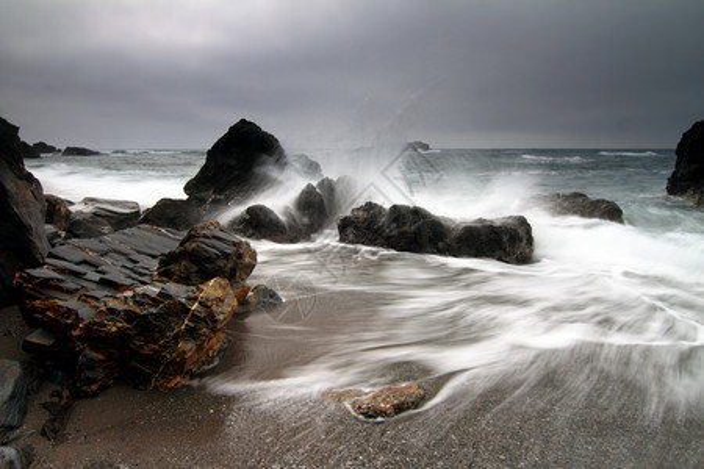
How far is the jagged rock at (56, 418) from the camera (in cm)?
236.1
